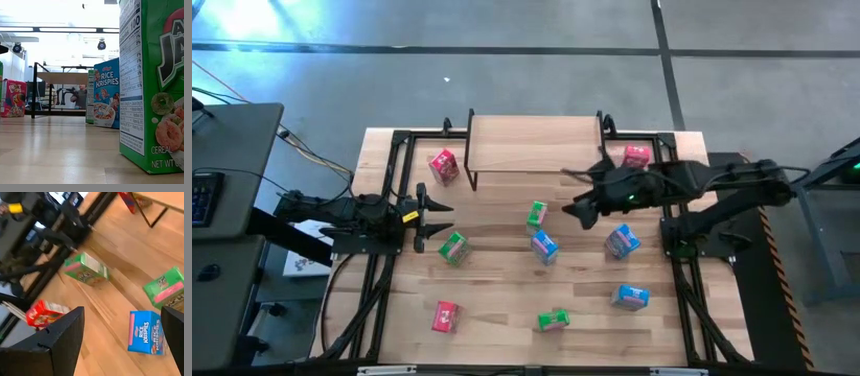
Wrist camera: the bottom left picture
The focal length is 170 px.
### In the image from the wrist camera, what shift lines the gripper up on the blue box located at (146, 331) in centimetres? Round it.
That's 5 centimeters right and 11 centimeters down.

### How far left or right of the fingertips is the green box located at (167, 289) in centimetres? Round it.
Roughly 9 centimeters right.

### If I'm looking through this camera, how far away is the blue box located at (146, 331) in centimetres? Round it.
About 28 centimeters.

